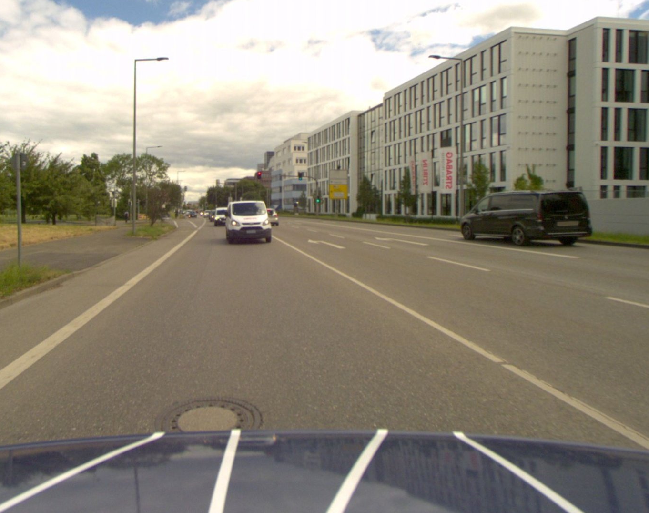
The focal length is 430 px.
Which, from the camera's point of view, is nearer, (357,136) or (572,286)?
(572,286)

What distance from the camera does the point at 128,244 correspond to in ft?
64.7

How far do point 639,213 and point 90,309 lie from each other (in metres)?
24.1

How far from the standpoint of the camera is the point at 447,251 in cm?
1580

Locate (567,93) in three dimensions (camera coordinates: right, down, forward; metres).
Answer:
(22.32, -15.77, 45.83)

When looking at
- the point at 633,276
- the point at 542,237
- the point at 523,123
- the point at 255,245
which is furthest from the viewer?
the point at 523,123

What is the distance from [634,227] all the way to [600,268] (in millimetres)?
13742

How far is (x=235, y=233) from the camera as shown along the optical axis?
18926 mm

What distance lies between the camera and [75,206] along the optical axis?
3268cm

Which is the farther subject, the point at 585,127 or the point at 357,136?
the point at 357,136

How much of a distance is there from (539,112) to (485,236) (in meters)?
32.2

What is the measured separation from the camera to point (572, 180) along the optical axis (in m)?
46.5

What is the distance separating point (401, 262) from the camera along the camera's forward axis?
43.0ft

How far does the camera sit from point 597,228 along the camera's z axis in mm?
14999

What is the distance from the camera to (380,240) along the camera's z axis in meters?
20.9

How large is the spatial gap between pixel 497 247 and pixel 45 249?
17.4 m

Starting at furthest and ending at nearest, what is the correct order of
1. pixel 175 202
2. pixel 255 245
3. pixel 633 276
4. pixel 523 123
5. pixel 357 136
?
1. pixel 357 136
2. pixel 523 123
3. pixel 175 202
4. pixel 255 245
5. pixel 633 276

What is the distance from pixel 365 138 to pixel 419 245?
63.4m

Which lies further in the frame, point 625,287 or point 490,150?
point 490,150

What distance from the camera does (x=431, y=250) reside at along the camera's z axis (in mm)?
16457

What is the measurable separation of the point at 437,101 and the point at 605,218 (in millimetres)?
43454

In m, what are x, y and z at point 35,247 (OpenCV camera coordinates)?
(-12.39, -0.31, 16.50)

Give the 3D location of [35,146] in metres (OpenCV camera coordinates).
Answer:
(-22.85, -8.51, 29.64)
